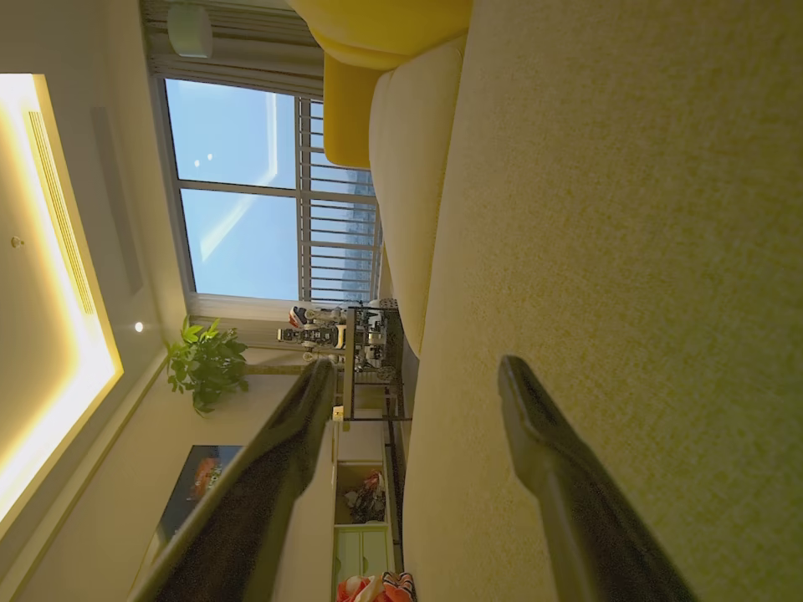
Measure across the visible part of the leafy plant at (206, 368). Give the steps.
Actual size ≈ 75.3 cm
Edges: (205, 329), (209, 411)
Apparent size = √((209 - 205)² + (411 - 329)²) = 82 px
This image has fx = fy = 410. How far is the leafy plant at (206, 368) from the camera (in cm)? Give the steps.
Distance = focal length · actual size / apparent size = 410 · 75.3 / 82 = 376.5 cm
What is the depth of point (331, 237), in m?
4.35
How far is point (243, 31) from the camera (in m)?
3.12
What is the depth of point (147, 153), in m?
3.54
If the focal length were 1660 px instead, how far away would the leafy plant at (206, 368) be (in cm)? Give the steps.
Distance = focal length · actual size / apparent size = 1660 · 75.3 / 82 = 1524.4 cm
